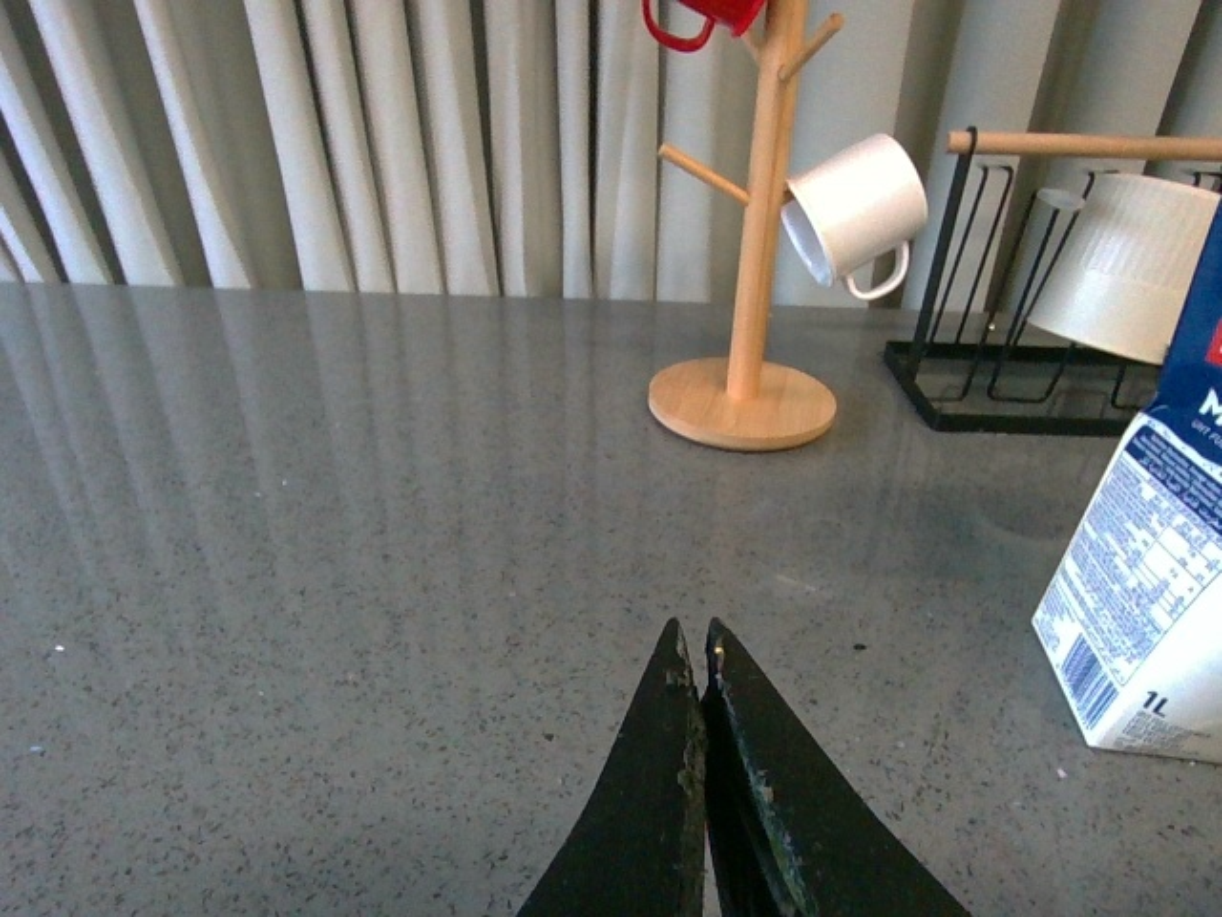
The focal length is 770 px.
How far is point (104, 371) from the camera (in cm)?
56.3
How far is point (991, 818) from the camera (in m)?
0.26
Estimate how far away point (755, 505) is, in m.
0.43
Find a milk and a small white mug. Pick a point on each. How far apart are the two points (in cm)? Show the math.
Milk: at (1144, 602), depth ≈ 26.8 cm
Small white mug: at (858, 213), depth ≈ 44.0 cm
Offset in the image plane ≈ 20.2 cm
Depth offset = 44.0 - 26.8 = 17.2 cm
Total distance = sqrt(offset in the image plane^2 + depth offset^2) = sqrt(20.2^2 + 17.2^2) = 26.5 cm
